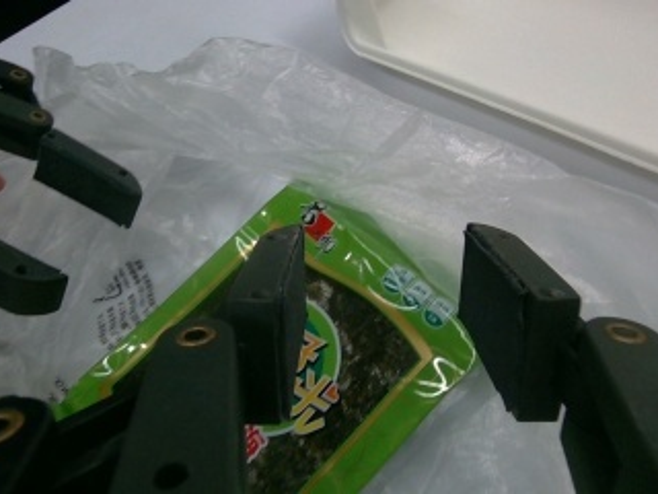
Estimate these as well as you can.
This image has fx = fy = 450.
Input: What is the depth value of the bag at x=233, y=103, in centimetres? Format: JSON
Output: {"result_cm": 21.4}
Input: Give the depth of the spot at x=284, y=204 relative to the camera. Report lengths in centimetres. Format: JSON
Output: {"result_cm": 19.0}
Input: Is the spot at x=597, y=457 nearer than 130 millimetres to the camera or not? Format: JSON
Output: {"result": true}
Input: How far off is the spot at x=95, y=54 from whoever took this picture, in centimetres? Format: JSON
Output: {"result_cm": 35.0}
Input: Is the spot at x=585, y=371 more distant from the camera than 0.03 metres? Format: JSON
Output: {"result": true}
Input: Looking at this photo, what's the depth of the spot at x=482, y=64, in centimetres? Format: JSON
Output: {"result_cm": 24.2}
